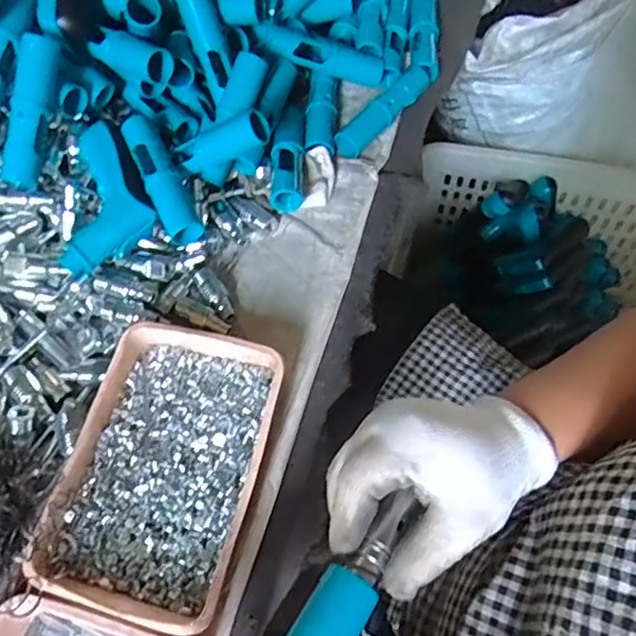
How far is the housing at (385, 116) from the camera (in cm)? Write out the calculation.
Endpoints: (338, 154), (425, 70)
True size ≈ 12.4 cm
Apparent size = √((425 - 338)² + (154 - 70)²) = 121 px
Focal length ≈ 570 px
Distance from the camera = focal length · true size / apparent size = 570 · 12.4 / 121 = 58.4 cm
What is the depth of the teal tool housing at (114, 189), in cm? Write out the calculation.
Endpoints: (102, 120), (77, 276)
True size ≈ 13.6 cm
Apparent size = √((102 - 77)² + (276 - 120)²) = 158 px
Distance from the camera = focal length · true size / apparent size = 570 · 13.6 / 158 = 49.1 cm
